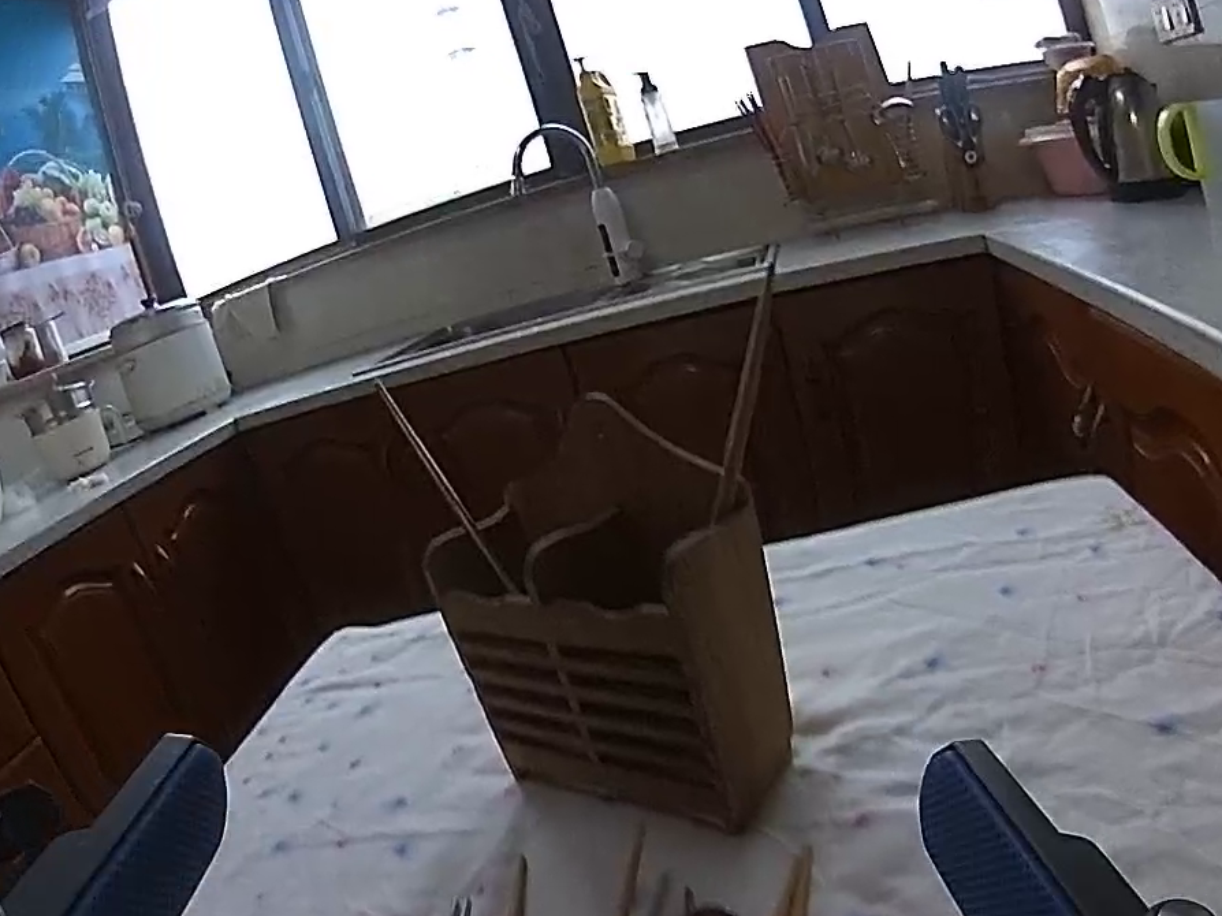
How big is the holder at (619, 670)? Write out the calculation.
Physical size ≈ 19.2 cm
Edge pixels: (553, 458), (715, 826)
Apparent size = √((715 − 553)² + (826 − 458)²) = 402 px
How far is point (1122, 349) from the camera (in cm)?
66.1
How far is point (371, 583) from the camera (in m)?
1.69
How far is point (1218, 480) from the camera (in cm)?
50.1
